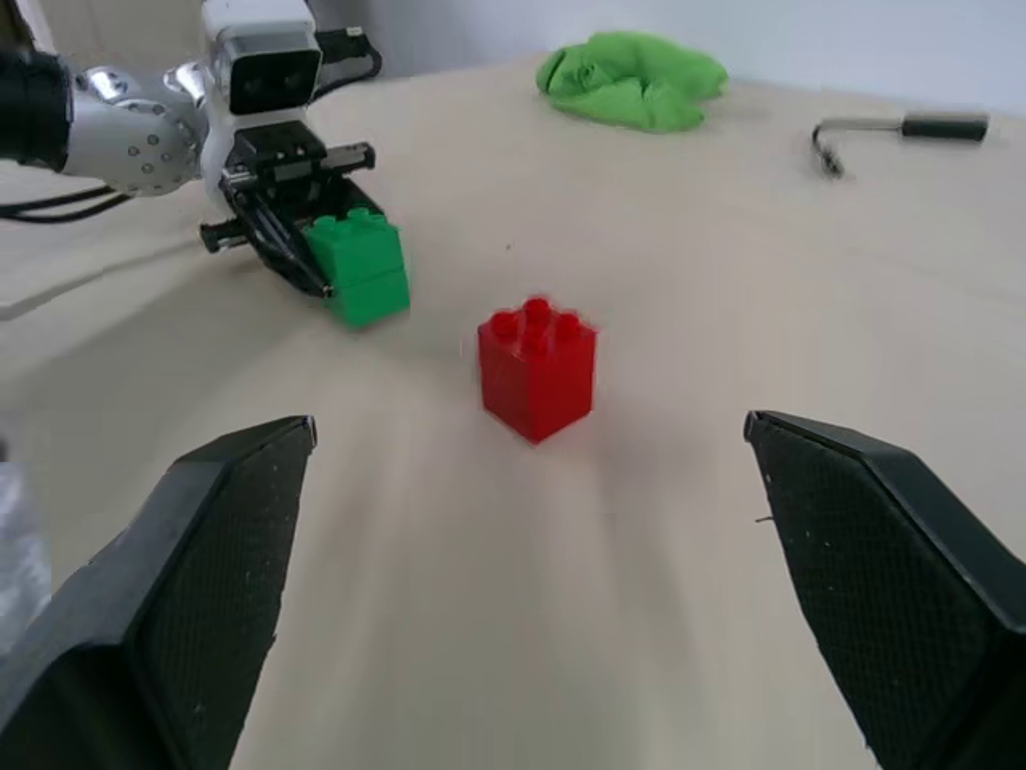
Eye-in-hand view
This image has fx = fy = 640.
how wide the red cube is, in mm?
~41 mm
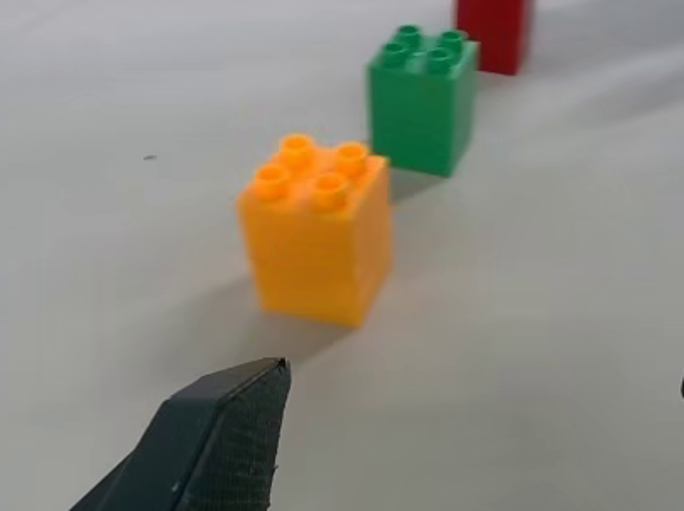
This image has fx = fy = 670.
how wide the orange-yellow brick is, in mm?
~42 mm
